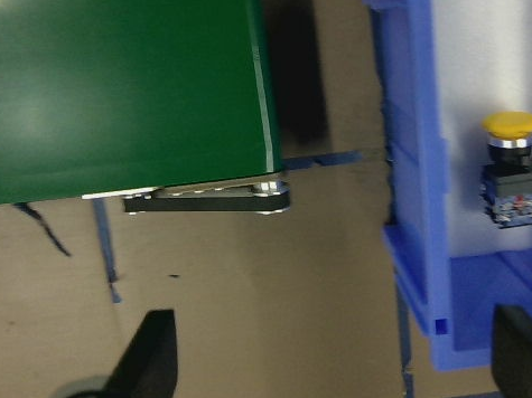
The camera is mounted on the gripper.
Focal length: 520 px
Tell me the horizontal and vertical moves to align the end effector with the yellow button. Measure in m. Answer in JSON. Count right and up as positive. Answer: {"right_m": 0.134, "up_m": 0.044}
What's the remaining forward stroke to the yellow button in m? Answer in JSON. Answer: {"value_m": 0.202}
